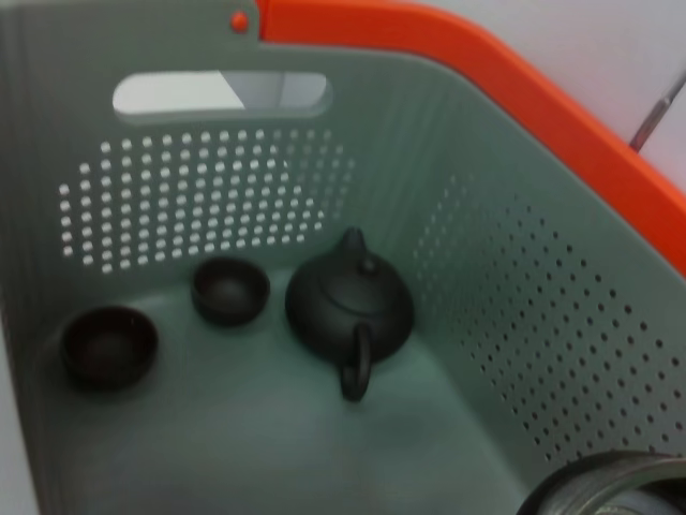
(1) Before I do anything, I need to know how wide the black teapot at pixel (348, 300) is. (in cm) Round it.
Solution: 8 centimeters
(2) How long would a straight line from the black teapot at pixel (348, 300) to the storage bin at pixel (532, 238) be? (in cm) Round it.
Solution: 12 centimeters
(3) What depth does the camera see the black teapot at pixel (348, 300) at? (in cm) Round it.
Solution: 40 centimeters
